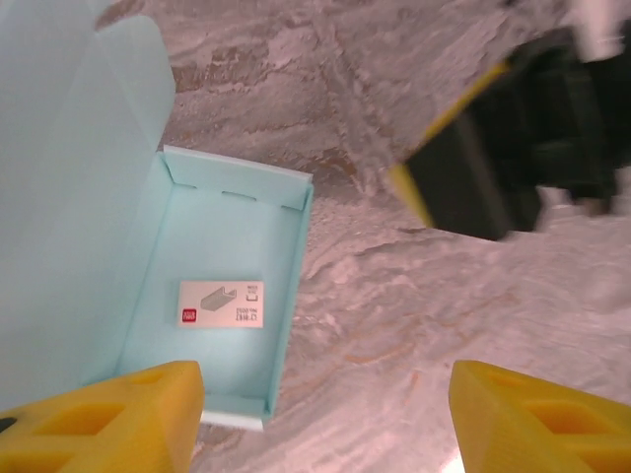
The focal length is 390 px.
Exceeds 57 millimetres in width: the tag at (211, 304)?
No.
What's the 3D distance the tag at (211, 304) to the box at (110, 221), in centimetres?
8.0 centimetres.
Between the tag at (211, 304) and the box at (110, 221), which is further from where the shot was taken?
The tag.
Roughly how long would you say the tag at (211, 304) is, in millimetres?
53 millimetres.
